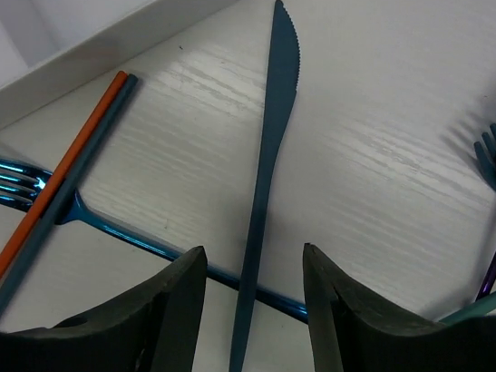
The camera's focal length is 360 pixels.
Q1. Within the frame, could more equal-width items be lined up side by side to the right of the orange handle at (53, 179) than to its left?
A1. yes

Q2. Viewing this photo upside down, on which side of the teal knife at (267, 176) does the orange handle at (53, 179) appear: left or right?
A2. right

Q3. Suppose the teal knife at (267, 176) and the blue fork at (15, 181) swapped positions. From the camera's view, which side of the blue fork at (15, 181) would the teal knife at (267, 176) sit on, right or left?
A3. left

Q4. In a left-right flipped copy of this picture, which side would the blue fork at (15, 181) be on relative to the teal fork at (491, 158), right or left?
A4. right

Q5. When laying out callouts, which side of the teal handle at (84, 163), left or right, is nearer the gripper?
A5. right

Q6. If the teal fork at (491, 158) tows the teal handle at (84, 163) behind it, which way is the pair heading in the image, left or right?
A6. right

